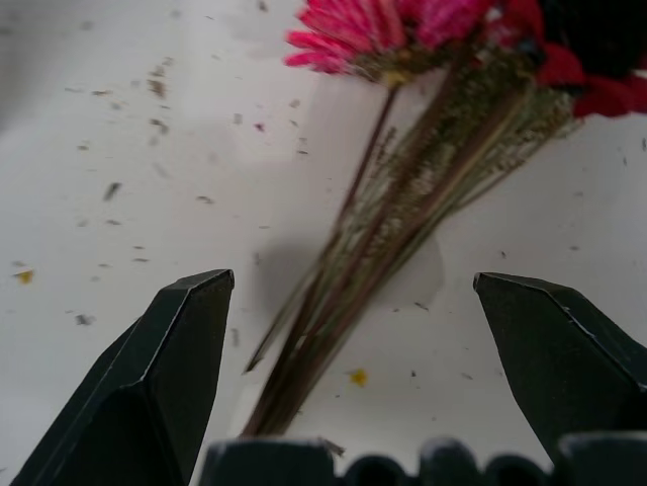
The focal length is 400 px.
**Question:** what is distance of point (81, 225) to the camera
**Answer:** Roughly 122 millimeters from the viewpoint.

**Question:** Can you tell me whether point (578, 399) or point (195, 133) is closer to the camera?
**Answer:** point (578, 399)

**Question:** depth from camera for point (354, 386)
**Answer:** Close to 112 millimeters.

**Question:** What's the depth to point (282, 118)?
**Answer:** 122 millimeters.

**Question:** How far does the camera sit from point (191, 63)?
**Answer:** Maybe 126 millimeters.

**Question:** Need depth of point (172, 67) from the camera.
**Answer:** Close to 126 millimeters.

